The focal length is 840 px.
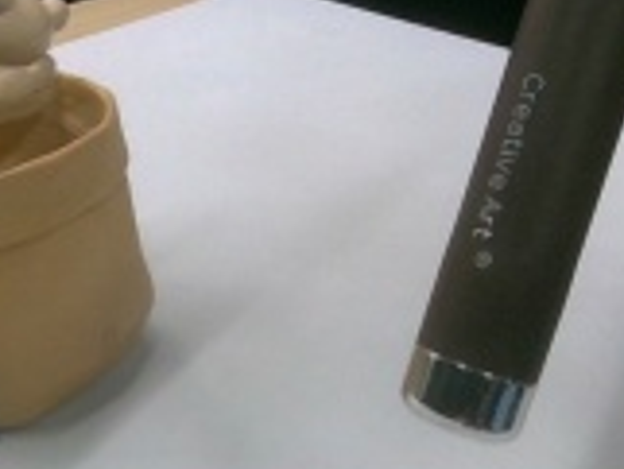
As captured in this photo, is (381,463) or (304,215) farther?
(304,215)

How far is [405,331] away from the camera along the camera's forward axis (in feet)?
0.912

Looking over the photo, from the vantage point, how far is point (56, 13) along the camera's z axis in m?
0.233

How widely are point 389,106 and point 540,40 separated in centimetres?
31.4

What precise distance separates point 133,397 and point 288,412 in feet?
0.146

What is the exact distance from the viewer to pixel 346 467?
0.225 meters

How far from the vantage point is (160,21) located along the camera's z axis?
0.515 metres

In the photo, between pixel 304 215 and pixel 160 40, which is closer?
pixel 304 215

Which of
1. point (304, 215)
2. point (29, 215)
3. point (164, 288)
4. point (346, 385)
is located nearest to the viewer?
point (29, 215)

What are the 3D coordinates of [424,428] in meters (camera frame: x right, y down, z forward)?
(0.031, 0.055, 0.241)

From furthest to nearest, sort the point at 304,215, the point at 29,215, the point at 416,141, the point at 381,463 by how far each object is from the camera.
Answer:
the point at 416,141
the point at 304,215
the point at 381,463
the point at 29,215

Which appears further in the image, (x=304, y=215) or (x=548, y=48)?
(x=304, y=215)

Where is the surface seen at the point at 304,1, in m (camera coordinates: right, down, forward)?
(-0.006, -0.156, 0.570)

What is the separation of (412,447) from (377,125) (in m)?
0.209

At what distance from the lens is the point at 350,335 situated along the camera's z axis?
0.273 metres

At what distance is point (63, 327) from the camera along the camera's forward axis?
0.214m

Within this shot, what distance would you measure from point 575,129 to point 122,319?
6.02 inches

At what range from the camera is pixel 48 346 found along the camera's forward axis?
212mm

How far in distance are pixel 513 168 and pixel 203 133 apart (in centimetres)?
28.2

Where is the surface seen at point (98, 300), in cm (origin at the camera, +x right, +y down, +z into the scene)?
(-5.8, 1.8, 22.3)

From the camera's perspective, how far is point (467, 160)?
39.0 centimetres

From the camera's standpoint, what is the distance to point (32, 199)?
0.626 feet

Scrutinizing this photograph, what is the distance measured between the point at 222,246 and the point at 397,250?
0.065 metres
